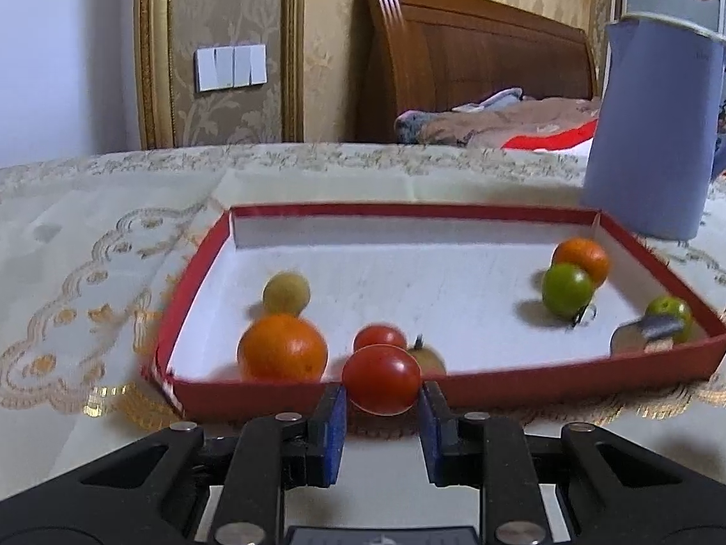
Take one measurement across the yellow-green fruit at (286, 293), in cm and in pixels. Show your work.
Physical span ≈ 2.9 cm
Opposite edges: (263, 291), (310, 295)
Span in the image = sqrt((310 - 263)^2 + (295 - 291)^2) = 47 px
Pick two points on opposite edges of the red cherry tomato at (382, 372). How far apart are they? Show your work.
Physical span ≈ 2.4 cm
Opposite edges: (370, 413), (392, 345)
Span in the image = sqrt((392 - 370)^2 + (413 - 345)^2) = 71 px
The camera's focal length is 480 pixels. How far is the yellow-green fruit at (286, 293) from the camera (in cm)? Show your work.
Distance = focal length * physical span / span in the image = 480 * 2.9 / 47 = 29.6 cm
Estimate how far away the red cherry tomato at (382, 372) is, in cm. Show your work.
Distance = focal length * physical span / span in the image = 480 * 2.4 / 71 = 16.2 cm
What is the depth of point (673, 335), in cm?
23.7
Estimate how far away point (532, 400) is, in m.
0.225
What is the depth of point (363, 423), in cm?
21.8
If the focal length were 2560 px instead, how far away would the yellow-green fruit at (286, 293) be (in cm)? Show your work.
Distance = focal length * physical span / span in the image = 2560 * 2.9 / 47 = 158.0 cm
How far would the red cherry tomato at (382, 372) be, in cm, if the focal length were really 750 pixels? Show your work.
Distance = focal length * physical span / span in the image = 750 * 2.4 / 71 = 25.4 cm
